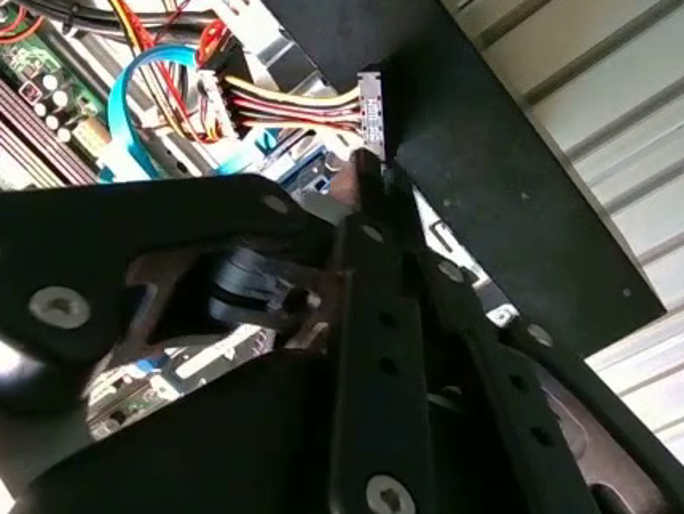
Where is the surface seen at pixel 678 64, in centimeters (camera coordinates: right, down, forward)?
(16.8, -9.6, 31.4)

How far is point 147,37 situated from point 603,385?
23.6 cm

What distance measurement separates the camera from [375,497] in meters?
0.066

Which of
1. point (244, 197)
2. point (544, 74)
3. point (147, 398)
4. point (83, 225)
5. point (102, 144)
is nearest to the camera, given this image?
point (83, 225)

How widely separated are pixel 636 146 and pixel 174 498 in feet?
1.101

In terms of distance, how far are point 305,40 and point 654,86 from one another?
0.234 meters

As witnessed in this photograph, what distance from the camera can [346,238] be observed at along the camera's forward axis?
11.6 centimetres

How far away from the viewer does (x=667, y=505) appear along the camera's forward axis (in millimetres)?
94

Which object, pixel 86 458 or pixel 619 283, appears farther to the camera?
pixel 619 283

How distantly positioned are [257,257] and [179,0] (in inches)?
10.00

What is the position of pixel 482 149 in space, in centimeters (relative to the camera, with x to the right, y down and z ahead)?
(3.8, -2.9, 17.0)

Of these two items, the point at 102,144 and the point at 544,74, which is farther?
the point at 102,144

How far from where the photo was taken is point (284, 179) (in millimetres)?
209

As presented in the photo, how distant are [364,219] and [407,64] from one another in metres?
0.057

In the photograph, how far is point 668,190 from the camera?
34.6 cm

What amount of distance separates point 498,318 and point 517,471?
0.125m

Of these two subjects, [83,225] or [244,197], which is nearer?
[83,225]

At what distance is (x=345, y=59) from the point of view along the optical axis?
163 mm

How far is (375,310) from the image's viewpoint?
0.313 feet

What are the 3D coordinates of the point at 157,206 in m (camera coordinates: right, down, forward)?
(-0.029, -0.008, 0.098)

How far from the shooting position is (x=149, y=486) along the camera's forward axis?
63mm

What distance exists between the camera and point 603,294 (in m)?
0.186

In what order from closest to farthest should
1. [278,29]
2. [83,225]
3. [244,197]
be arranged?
[83,225], [244,197], [278,29]
